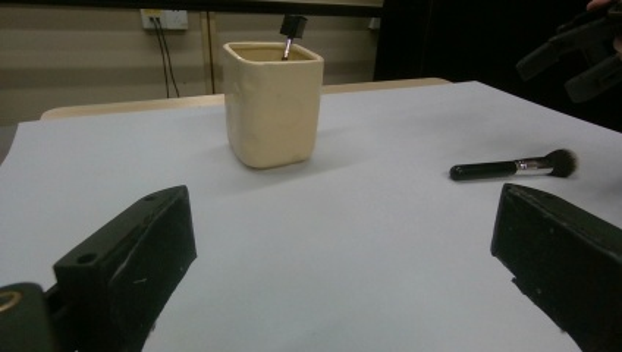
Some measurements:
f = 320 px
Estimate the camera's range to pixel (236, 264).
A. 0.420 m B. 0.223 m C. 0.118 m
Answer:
B
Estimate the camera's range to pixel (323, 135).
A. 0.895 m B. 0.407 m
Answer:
B
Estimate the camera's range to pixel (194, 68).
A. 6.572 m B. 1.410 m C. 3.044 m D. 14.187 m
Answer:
B
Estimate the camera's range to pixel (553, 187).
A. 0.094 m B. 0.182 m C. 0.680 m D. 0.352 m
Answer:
D
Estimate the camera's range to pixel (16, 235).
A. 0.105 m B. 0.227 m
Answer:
B
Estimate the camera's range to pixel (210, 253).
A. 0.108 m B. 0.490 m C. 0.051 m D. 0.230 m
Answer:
D
